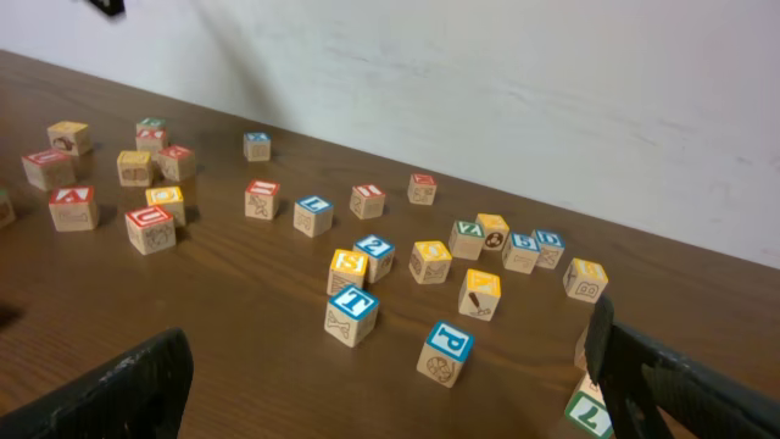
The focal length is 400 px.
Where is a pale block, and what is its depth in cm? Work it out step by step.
Pixel: (586, 279)
Edge pixels: (579, 299), (591, 262)
Size in the image = √((591 − 579)² + (299 − 262)²) = 39 px
Actual size ≈ 4.1 cm
Depth = focal length × actual size ÷ size in the image = 400 × 4.1 ÷ 39 = 42.1 cm
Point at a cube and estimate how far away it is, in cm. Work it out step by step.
Pixel: (372, 245)
Edge pixels: (368, 235), (384, 273)
Size in the image = √((384 − 368)² + (273 − 235)²) = 41 px
Actual size ≈ 4.0 cm
Depth = focal length × actual size ÷ size in the image = 400 × 4.0 ÷ 41 = 39.0 cm
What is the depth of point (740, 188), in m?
0.526
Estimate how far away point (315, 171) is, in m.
0.553
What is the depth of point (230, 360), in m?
0.278
